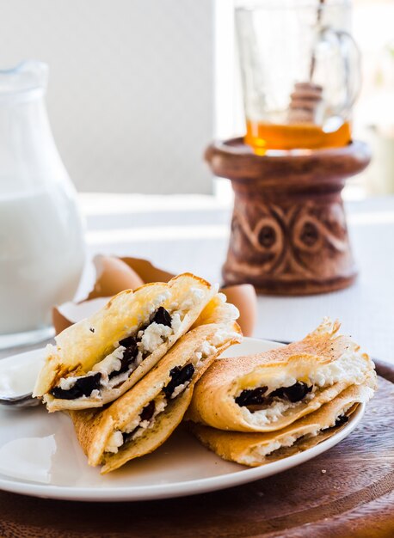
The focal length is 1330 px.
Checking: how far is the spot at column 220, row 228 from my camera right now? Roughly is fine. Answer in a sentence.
The photo places the spot at column 220, row 228 at a depth of 126 cm.

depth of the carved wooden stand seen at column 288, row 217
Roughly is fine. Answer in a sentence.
Relative to the camera, the carved wooden stand seen at column 288, row 217 sits at a depth of 103 cm.

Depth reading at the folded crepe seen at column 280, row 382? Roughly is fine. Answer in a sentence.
The photo places the folded crepe seen at column 280, row 382 at a depth of 65 cm.

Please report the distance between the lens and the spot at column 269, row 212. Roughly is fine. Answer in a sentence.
The spot at column 269, row 212 has a depth from the camera of 103 cm.

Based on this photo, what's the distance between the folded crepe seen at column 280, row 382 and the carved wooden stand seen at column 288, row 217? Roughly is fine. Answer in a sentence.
The folded crepe seen at column 280, row 382 and the carved wooden stand seen at column 288, row 217 are 40 cm apart.

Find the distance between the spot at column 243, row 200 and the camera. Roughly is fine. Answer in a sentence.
The depth of the spot at column 243, row 200 is 105 cm.

